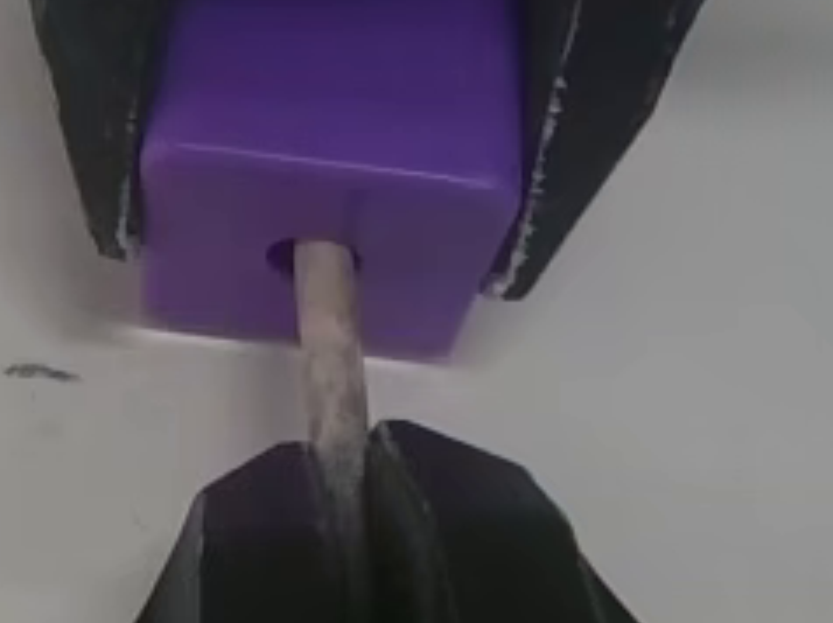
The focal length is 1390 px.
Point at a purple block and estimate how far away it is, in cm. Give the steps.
Pixel: (337, 103)
Edge pixels: (159, 94), (520, 135)
Span in the image = √((520 − 159)² + (135 − 94)²) = 363 px
Real span ≈ 2.6 cm
Depth = focal length × real span / span in the image = 1390 × 2.6 / 363 = 10.0 cm
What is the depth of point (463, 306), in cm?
11.2
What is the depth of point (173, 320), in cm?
11.9
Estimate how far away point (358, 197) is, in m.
0.100
